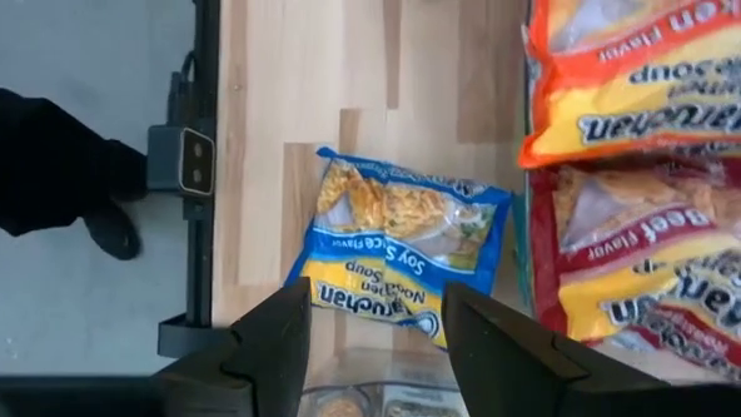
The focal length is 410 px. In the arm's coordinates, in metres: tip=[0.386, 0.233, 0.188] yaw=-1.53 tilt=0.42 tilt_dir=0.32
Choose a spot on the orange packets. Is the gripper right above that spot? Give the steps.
Orange packets: pixel (641, 107)
Going straight down, the gripper lands at: (387, 267)
Offset right in the image ≈ 0.113 m
Offset up in the image ≈ 0.073 m
Image right, in the arm's axes = (cos(yaw), sin(yaw)) = (cos(-1.53), sin(-1.53)) = (0.041, -0.999)
Image up, in the arm's axes = (-sin(yaw), cos(yaw)) = (0.999, 0.041)
Move = offset right * image right + offset up * image up = 0.113 * (0.041, -0.999) + 0.073 * (0.999, 0.041) = (0.078, -0.110) m
Target = tip + move = (0.386, 0.233) + (0.078, -0.110) = (0.464, 0.123) m
Distance to move = sqrt(0.078^2 + (-0.110)^2) = 0.135 m
Lined up (within 0.02 m)? 0.135 >= 0.02, so no
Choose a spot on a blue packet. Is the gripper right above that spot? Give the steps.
Blue packet: pixel (402, 246)
Going straight down, the gripper lands at: (387, 267)
Offset right in the image ≈ 0.010 m
Offset up in the image ≈ 0.014 m
Image right, in the arm's axes = (cos(yaw), sin(yaw)) = (cos(-1.53), sin(-1.53)) = (0.041, -0.999)
Image up, in the arm's axes = (-sin(yaw), cos(yaw)) = (0.999, 0.041)
Move = offset right * image right + offset up * image up = 0.010 * (0.041, -0.999) + 0.014 * (0.999, 0.041) = (0.014, -0.009) m
Target = tip + move = (0.386, 0.233) + (0.014, -0.009) = (0.400, 0.224) m
Distance to move = sqrt(0.014^2 + (-0.009)^2) = 0.017 m
Lined up (within 0.02 m)? 0.017 < 0.02, so yes
